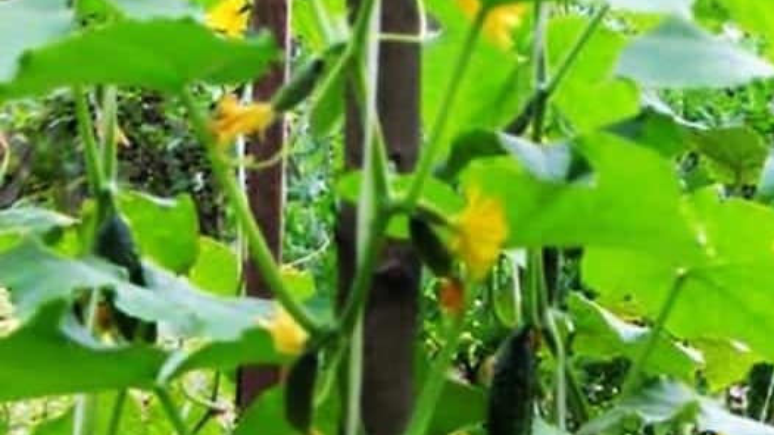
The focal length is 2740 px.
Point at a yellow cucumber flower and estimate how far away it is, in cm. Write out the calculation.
Position in the image: (478, 232)
Opposite edges: (476, 279), (481, 193)
Size in pixels = √((481 - 476)² + (279 - 193)²) = 86 px
Real size ≈ 5.1 cm
Distance = focal length · real size / size in pixels = 2740 · 5.1 / 86 = 162.5 cm
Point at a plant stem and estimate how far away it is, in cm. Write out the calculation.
Position in the image: (246, 216)
Opposite edges: (184, 93), (308, 331)
Size in pixels = √((308 - 184)² + (331 - 93)²) = 268 px
Real size ≈ 16.0 cm
Distance = focal length · real size / size in pixels = 2740 · 16.0 / 268 = 163.6 cm
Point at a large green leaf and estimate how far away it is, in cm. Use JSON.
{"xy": [736, 431], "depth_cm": 195.5}
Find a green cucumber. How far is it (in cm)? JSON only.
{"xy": [511, 412], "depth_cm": 168.7}
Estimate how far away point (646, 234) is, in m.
1.688
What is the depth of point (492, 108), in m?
2.010
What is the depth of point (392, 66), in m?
1.843
